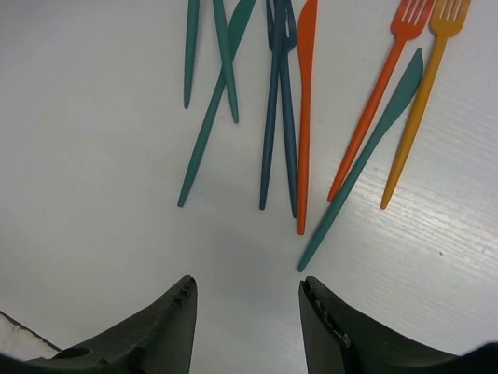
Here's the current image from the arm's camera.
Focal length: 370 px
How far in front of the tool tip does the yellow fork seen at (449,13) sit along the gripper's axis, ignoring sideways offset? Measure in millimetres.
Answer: 203 mm
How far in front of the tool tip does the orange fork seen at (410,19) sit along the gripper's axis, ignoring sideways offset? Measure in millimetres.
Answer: 208 mm
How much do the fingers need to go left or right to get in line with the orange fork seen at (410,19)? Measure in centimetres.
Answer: 12.0 cm to the right
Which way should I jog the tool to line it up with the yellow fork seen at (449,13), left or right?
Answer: right
